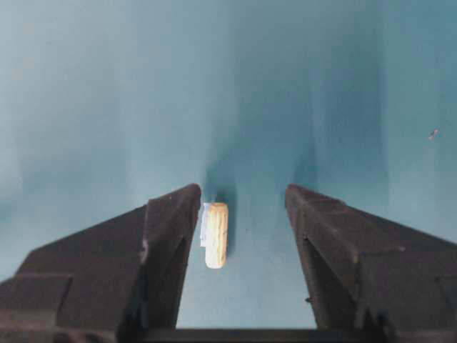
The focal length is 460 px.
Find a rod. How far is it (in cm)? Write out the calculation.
Location: (216, 234)
Endpoints: (212, 267), (215, 202)
Span in the image = √((215 - 212)² + (267 - 202)²) = 65 px
True span ≈ 2.3 cm
Depth = focal length × true span / span in the image = 460 × 2.3 / 65 = 16.3 cm
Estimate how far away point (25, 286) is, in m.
0.071
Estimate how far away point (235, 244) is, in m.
0.170
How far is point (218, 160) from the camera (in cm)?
16.5
